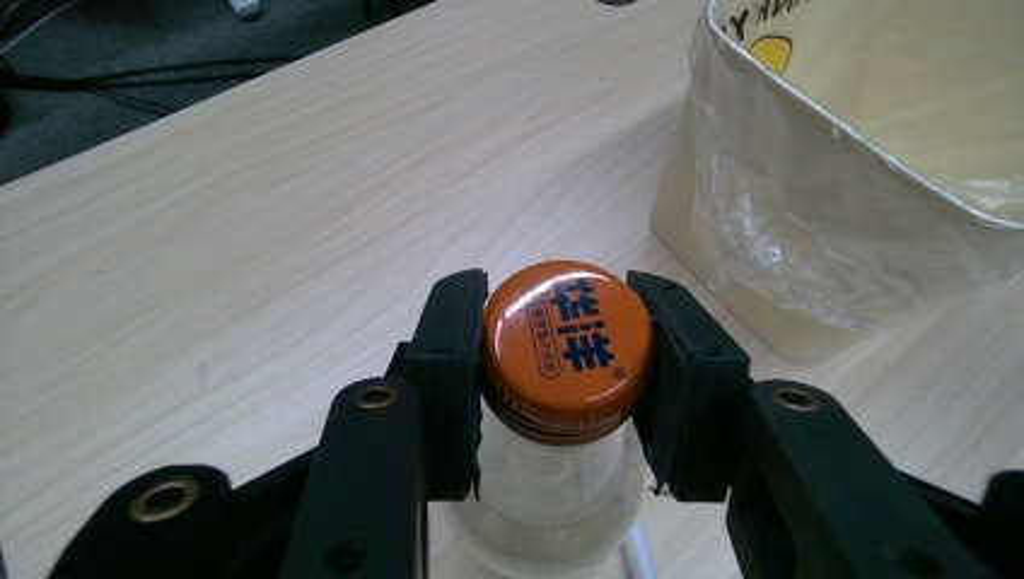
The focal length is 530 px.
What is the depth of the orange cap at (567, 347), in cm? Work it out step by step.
Physical size ~ 3.1 cm
Endpoints: (567, 261), (567, 442)
Apparent size = 442 - 261 = 181 px
Depth = focal length * physical size / apparent size = 530 * 3.1 / 181 = 9.1 cm
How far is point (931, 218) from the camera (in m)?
0.181
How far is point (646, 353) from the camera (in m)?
0.085
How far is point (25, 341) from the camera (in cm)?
30.7
